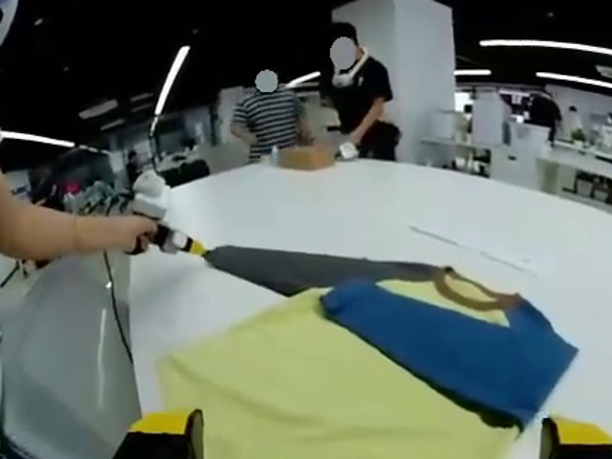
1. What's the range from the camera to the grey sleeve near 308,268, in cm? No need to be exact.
About 50 centimetres.
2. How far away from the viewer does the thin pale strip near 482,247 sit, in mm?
490 millimetres, roughly.
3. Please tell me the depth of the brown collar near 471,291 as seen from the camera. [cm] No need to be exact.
Somewhere near 37 centimetres.
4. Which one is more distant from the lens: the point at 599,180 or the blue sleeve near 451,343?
That would be the point at 599,180.
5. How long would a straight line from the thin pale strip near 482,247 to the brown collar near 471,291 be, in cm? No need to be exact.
approx 17 centimetres
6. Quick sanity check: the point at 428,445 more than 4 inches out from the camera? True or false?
True.
